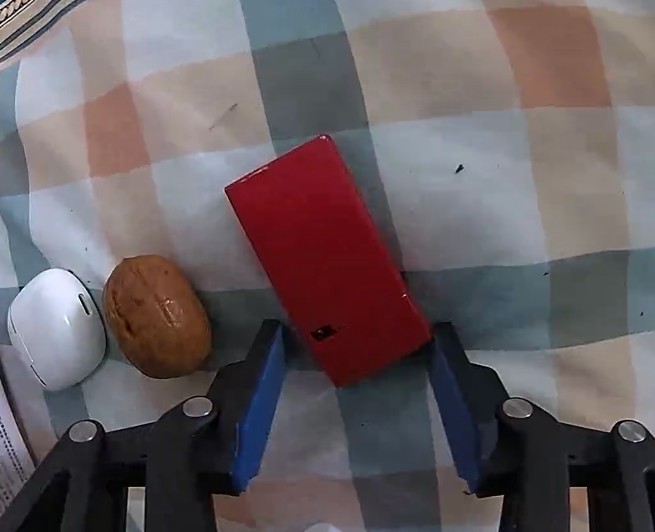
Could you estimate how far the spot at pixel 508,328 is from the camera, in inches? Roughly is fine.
4in
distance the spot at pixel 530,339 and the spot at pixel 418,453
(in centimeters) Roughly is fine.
5cm
